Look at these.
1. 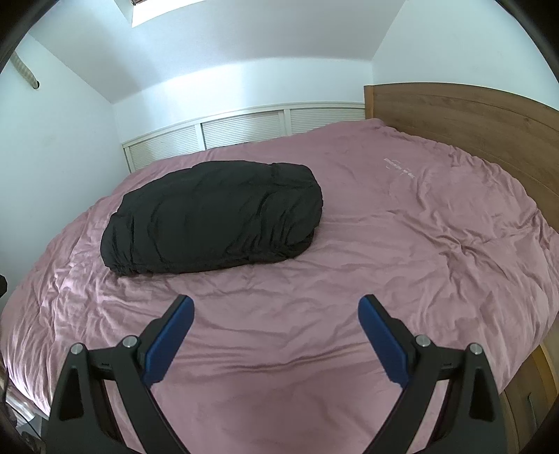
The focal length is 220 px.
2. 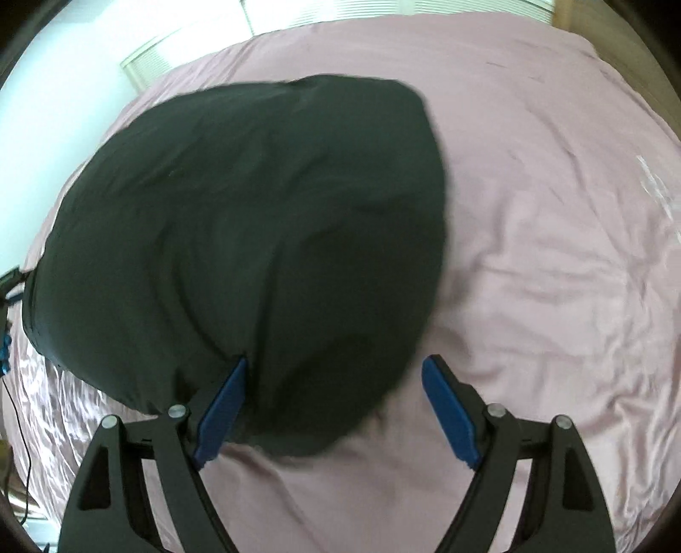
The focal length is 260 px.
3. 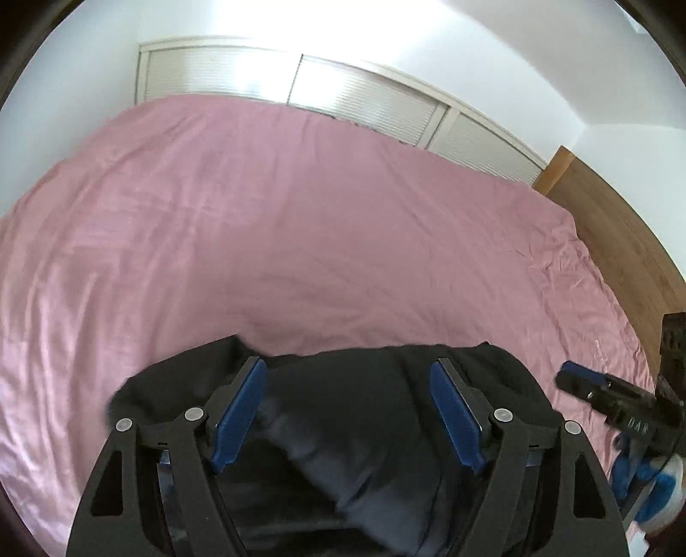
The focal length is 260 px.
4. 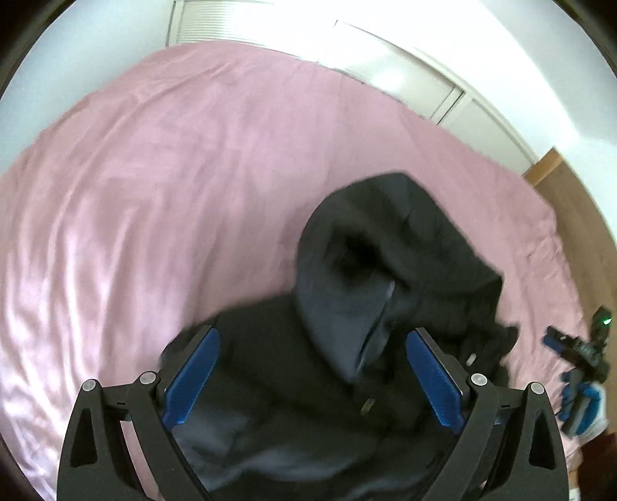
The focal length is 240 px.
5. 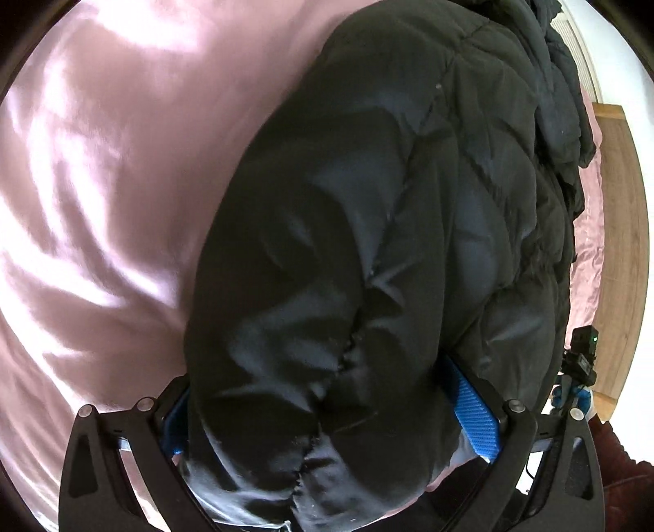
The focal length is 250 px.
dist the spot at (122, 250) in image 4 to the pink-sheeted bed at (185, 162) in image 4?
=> Roughly 15.1 centimeters.
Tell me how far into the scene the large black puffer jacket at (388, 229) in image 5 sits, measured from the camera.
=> About 8.8 centimeters from the camera.
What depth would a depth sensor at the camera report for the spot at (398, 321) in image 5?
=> I'd say 8.6 centimeters.
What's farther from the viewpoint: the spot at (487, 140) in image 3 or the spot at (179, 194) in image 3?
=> The spot at (487, 140) in image 3 sits farther back.
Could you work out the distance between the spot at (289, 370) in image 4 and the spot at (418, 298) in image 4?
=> Around 16.0 centimeters, point to point.
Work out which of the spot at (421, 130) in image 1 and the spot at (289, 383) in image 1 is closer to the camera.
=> The spot at (289, 383) in image 1, by the look of it.
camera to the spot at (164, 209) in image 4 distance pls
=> Its depth is about 23.5 centimeters.
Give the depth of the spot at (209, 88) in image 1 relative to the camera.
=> It's about 123.5 centimeters away.
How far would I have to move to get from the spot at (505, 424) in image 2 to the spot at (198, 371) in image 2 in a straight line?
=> Estimated: 13.5 centimeters.
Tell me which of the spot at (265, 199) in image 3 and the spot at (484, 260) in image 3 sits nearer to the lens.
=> The spot at (265, 199) in image 3 sits closer.
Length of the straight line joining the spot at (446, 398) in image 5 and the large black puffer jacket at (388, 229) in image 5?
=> That's roughly 7.6 centimeters.
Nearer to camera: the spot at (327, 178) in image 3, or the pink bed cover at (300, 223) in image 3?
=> That's the pink bed cover at (300, 223) in image 3.
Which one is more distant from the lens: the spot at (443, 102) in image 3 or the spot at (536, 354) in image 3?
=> It would be the spot at (443, 102) in image 3.
